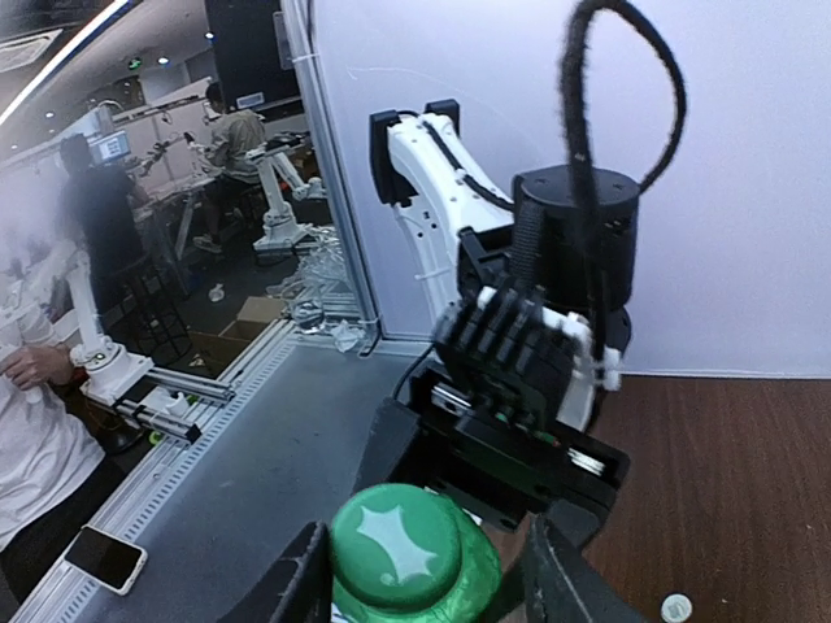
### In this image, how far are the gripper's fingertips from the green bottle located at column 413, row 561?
About 13 mm

